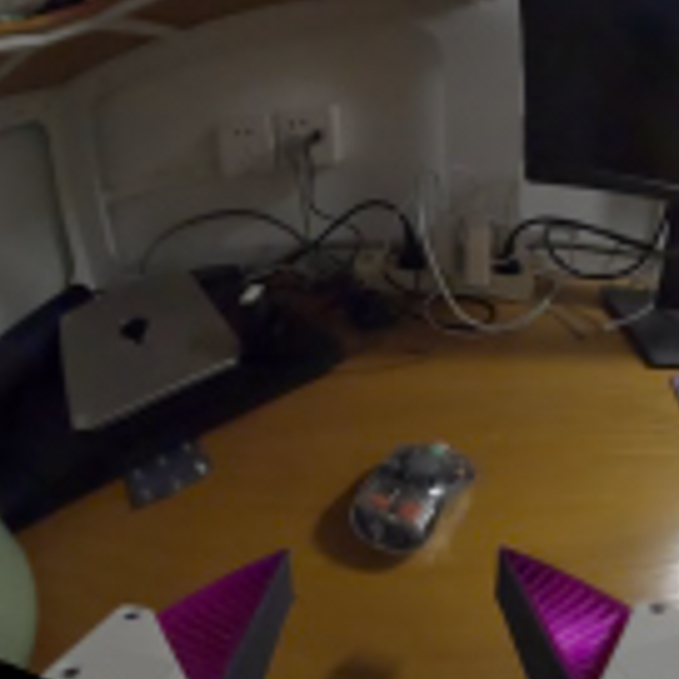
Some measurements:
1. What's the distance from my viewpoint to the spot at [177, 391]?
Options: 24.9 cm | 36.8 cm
36.8 cm
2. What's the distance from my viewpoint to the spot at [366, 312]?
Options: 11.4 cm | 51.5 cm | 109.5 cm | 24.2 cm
51.5 cm
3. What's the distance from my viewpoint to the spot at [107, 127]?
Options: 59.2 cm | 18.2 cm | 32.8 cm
59.2 cm
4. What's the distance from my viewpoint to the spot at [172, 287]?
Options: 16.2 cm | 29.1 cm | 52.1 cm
52.1 cm
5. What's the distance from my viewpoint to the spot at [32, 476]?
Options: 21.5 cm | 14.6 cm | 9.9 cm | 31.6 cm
31.6 cm
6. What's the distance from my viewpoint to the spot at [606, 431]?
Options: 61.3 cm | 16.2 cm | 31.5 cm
31.5 cm
